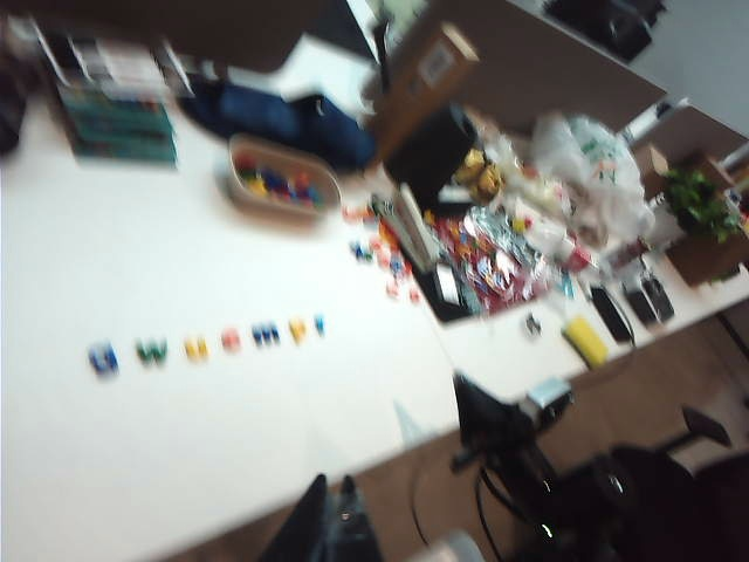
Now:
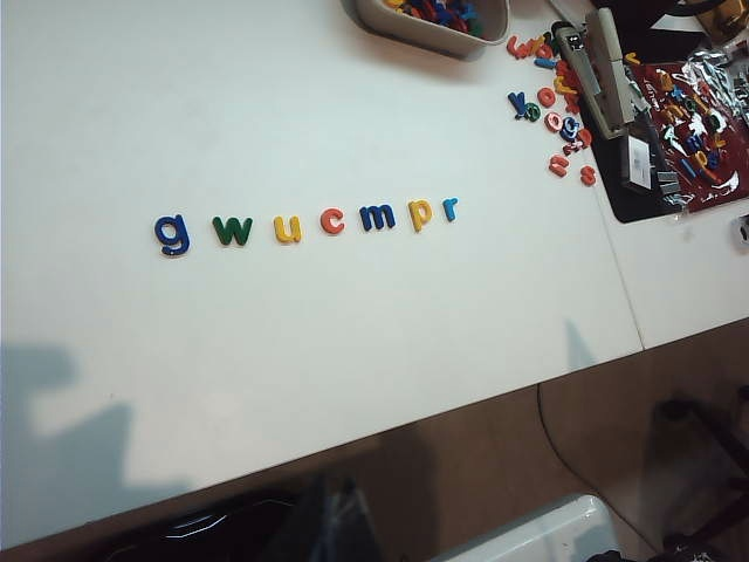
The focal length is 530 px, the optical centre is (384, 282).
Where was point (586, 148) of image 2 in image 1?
[410, 278]
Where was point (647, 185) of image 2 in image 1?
[456, 301]
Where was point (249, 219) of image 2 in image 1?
[165, 340]
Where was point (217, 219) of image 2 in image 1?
[138, 342]
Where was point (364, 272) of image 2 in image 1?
[260, 374]
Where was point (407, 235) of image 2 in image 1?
[290, 344]
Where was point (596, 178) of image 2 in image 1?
[420, 297]
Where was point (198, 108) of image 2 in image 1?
[118, 261]
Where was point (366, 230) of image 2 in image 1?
[257, 341]
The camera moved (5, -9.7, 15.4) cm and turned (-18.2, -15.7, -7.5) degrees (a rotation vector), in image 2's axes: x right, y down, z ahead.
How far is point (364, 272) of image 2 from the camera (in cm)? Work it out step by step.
Same point in image 1: (260, 374)
Lens distortion: small
Without the rotation = (260, 374) rotated by (18.2, 15.7, 7.5) degrees = (409, 196)
Parallax in y = 196 − 272 = -76 px
Pixels from centre = 196 − 282 = -86 px
Depth = (focal length × move down − pixels from centre × move ahead) / parallax = (530 × (-9.7) − (-86) × 15.4) / (-76) = (-5141 − (-1324.4)) / (-76) = -3816.6 / (-76) = 50.2 cm
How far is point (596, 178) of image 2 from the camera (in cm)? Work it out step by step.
Same point in image 1: (420, 297)
Lens distortion: small
Without the rotation = (420, 297) rotated by (18.2, 15.7, 7.5) degrees = (588, 135)
Parallax in y = 135 − 178 = -43 px
Pixels from centre = 135 − 282 = -147 px
Depth = (focal length × move down − pixels from centre × move ahead) / parallax = (530 × (-9.7) − (-147) × 15.4) / (-43) = (-5141 − (-2263.8)) / (-43) = -2877.2 / (-43) = 66.9 cm
